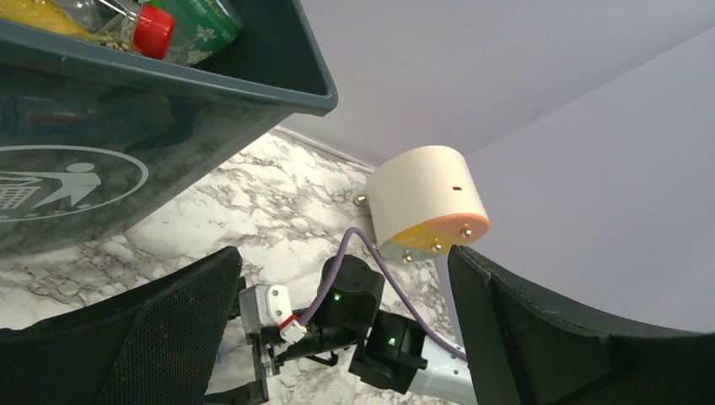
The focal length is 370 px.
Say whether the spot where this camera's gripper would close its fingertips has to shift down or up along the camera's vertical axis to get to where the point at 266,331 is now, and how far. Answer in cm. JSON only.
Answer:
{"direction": "down", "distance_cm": 9.9}

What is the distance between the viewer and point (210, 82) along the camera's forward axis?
186 mm

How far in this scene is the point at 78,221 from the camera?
1.098 ft

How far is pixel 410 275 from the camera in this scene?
36.43 inches

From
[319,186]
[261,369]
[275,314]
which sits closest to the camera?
[275,314]

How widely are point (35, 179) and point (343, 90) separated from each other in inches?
22.32

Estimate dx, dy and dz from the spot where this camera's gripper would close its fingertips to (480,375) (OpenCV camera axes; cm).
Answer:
(4.4, 3.4, -3.6)

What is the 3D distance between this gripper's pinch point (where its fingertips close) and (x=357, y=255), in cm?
65.4

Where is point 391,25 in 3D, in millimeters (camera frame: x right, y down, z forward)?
(51, -302, 605)

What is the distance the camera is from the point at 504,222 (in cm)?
98.7

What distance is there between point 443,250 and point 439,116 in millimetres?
316

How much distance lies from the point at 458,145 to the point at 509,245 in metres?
0.303

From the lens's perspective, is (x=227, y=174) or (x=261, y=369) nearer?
(x=261, y=369)

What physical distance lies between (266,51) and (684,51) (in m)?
0.957

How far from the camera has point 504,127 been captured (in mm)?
978

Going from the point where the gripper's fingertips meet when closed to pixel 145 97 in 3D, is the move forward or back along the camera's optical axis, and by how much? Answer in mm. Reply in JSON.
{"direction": "forward", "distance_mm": 39}

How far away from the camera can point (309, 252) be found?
689mm

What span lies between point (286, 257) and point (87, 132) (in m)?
0.459

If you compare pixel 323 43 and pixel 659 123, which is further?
pixel 659 123

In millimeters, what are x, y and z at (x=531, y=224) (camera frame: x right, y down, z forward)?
(441, 46, 941)

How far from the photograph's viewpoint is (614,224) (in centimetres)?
82.5

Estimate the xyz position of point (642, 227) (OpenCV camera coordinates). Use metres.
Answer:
(0.617, 0.044, 0.791)

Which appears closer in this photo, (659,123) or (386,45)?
(386,45)

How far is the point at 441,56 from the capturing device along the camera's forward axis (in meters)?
0.691

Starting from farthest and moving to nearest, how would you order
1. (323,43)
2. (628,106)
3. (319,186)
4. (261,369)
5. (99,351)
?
1. (628,106)
2. (319,186)
3. (323,43)
4. (261,369)
5. (99,351)

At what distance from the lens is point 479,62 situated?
2.388ft

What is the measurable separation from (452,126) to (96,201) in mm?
793
